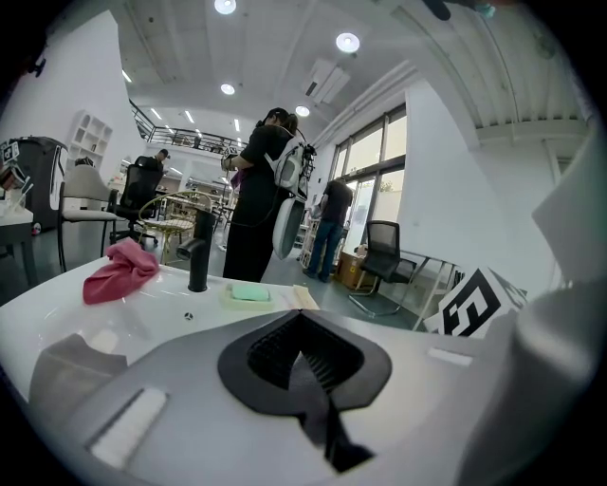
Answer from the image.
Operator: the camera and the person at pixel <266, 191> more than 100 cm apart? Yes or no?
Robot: No
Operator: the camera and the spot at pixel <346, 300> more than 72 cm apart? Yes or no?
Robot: Yes
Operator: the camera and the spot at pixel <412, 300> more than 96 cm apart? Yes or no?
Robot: Yes
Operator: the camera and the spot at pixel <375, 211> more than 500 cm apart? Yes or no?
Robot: No
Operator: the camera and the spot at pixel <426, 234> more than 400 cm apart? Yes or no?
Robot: No
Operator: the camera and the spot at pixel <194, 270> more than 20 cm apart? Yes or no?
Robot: Yes
